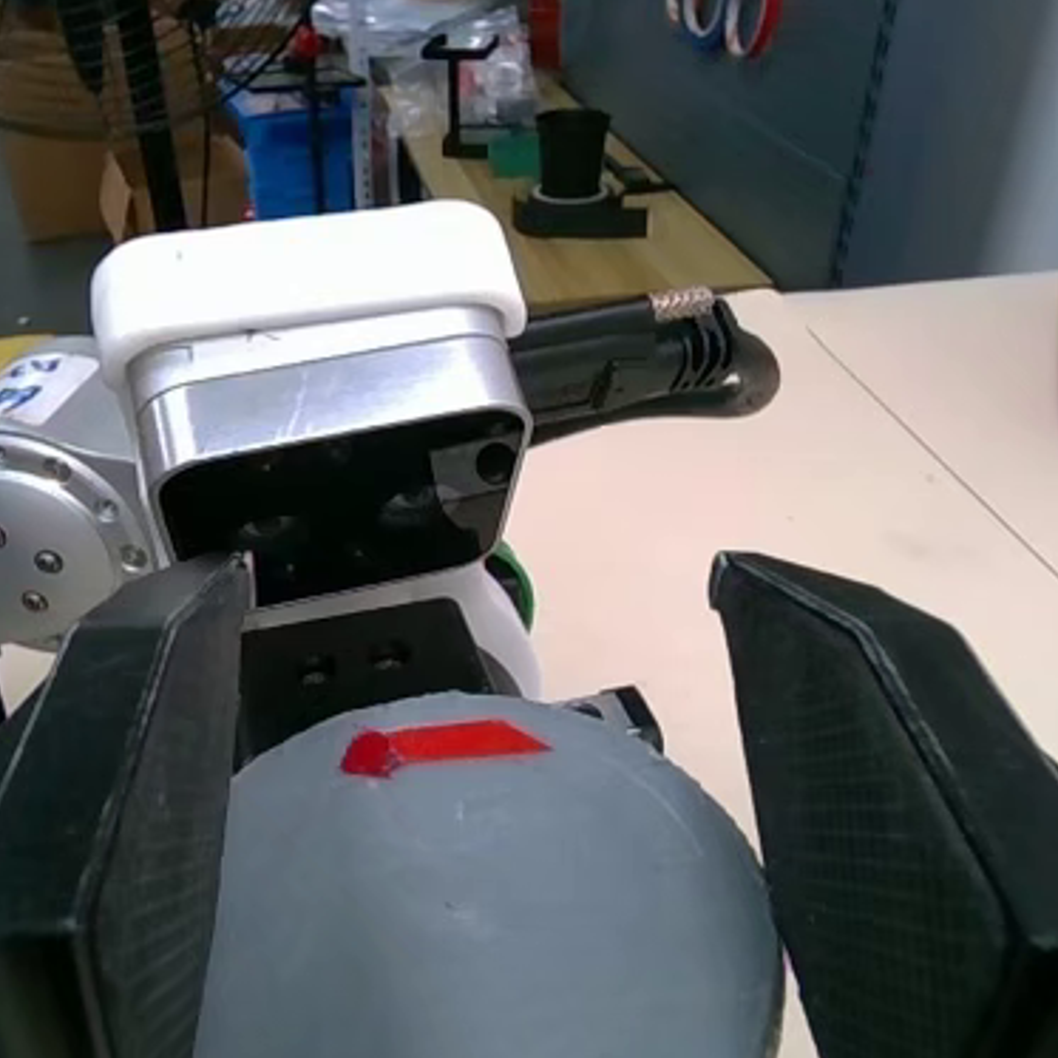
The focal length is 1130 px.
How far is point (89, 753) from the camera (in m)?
0.07
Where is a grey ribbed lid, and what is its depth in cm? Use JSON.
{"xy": [477, 934], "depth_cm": 8.3}
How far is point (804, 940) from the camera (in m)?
0.09
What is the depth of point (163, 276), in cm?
11.8
